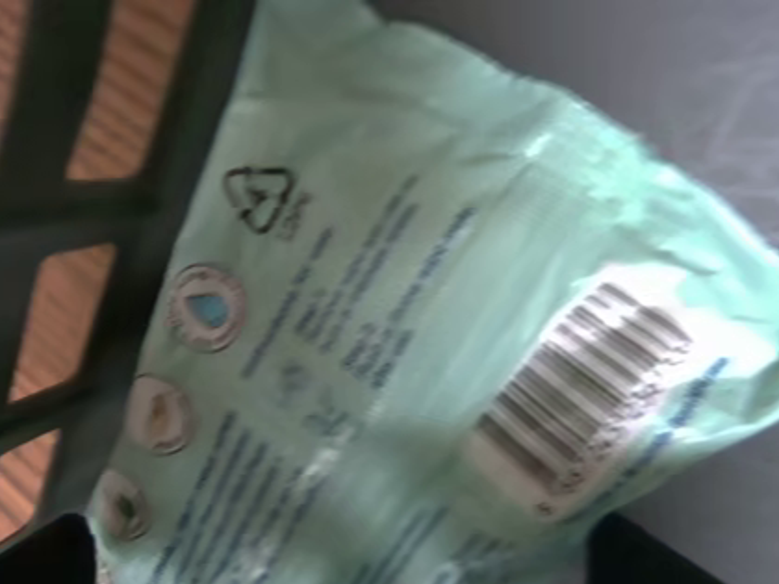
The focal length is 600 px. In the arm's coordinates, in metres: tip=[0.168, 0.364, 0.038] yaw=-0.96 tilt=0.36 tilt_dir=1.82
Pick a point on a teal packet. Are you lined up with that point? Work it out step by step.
Teal packet: at (481, 321)
Spot straight below the gripper: (326, 547)
Offset right in the picture ~ 0.021 m
Offset up in the picture ~ 0.038 m
Picture right, in the arm's axes = (cos(yaw), sin(yaw)) = (cos(-0.96), sin(-0.96)) = (0.574, -0.819)
Picture up, in the arm's axes = (-sin(yaw), cos(yaw)) = (0.819, 0.574)
Move = offset right * picture right + offset up * picture up = 0.021 * (0.574, -0.819) + 0.038 * (0.819, 0.574) = (0.043, 0.005) m
Target = tip + move = (0.168, 0.364) + (0.043, 0.005) = (0.211, 0.369) m
Distance to move = sqrt(0.043**2 + 0.005**2) = 0.043 m
Lined up (within 0.02 m)? 0.043 >= 0.02, so no
